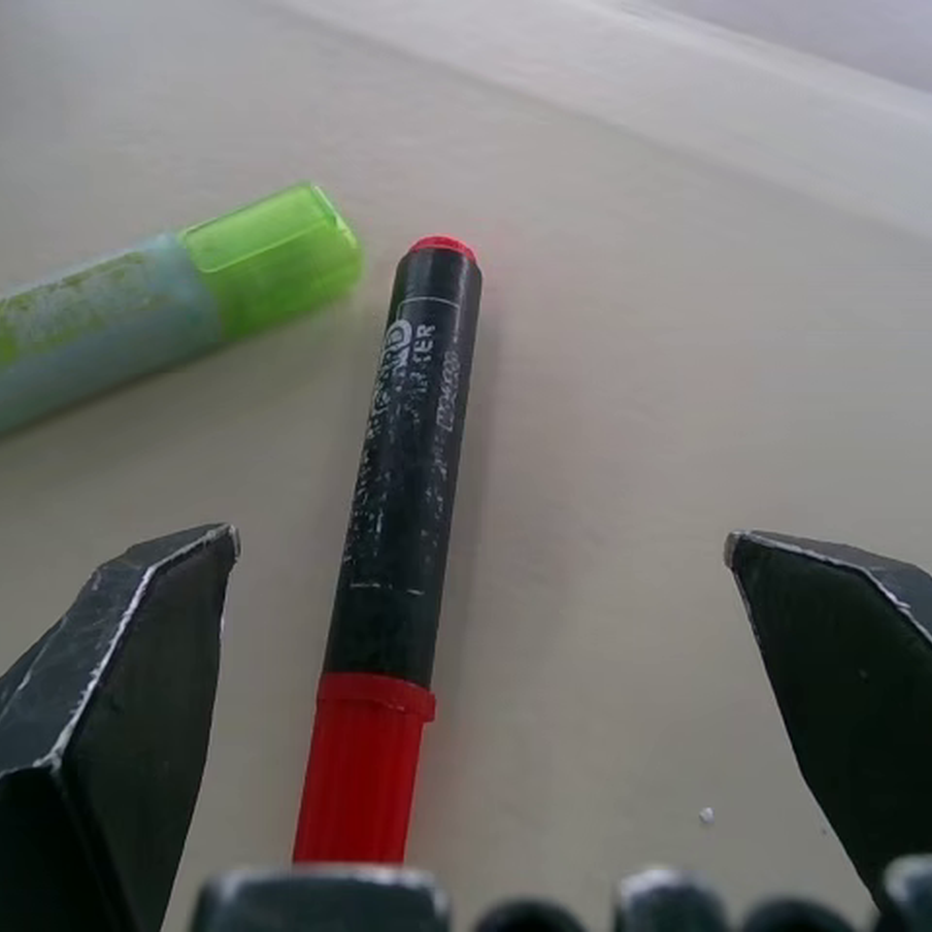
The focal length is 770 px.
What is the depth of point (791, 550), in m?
0.088
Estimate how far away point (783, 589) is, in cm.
8.9
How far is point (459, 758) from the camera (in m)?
0.130
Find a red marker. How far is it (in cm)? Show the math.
Pixel: (377, 699)
Opposite edges: (347, 545), (445, 560)
Size in the image = √((445 - 347)² + (560 - 545)²) = 99 px
Real size ≈ 1.7 cm
Depth = focal length × real size / size in the image = 770 × 1.7 / 99 = 13.2 cm
